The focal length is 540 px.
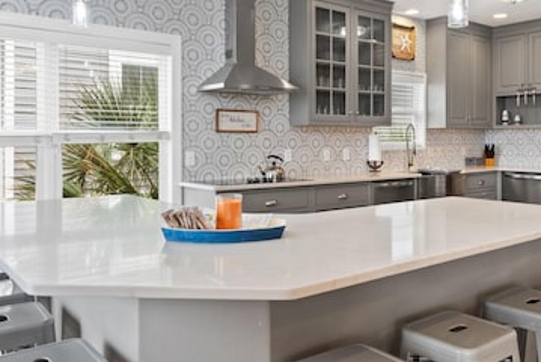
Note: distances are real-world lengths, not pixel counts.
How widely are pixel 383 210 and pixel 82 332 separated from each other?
1358mm

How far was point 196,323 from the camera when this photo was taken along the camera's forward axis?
1560 millimetres

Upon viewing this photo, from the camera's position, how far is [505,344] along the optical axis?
1.71m

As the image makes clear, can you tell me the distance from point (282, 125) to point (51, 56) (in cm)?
200

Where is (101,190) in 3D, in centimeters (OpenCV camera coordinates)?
(-125, 6, 424)

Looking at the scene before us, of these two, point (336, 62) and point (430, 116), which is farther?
point (430, 116)

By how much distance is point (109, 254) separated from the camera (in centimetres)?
167

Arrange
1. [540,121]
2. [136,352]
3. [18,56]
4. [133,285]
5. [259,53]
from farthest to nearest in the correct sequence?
[540,121] → [259,53] → [18,56] → [136,352] → [133,285]

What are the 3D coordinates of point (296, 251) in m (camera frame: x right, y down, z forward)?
(0.08, 0.22, 1.71)

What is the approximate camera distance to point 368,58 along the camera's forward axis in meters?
5.16

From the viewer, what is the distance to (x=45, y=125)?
12.8 ft

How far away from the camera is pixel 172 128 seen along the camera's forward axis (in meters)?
4.36

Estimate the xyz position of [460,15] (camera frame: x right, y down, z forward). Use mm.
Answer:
(865, -752, 2353)

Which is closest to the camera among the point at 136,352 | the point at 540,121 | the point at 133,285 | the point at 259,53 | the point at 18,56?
the point at 133,285

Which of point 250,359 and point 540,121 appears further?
point 540,121

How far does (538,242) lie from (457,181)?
3208mm

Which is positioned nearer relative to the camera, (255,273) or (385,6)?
(255,273)

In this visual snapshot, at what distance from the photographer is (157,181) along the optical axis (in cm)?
441

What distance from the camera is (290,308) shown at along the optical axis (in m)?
1.62

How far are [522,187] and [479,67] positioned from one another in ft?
4.99

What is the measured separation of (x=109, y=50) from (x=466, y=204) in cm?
279

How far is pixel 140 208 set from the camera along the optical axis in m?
2.72

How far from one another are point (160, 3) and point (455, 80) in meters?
3.46
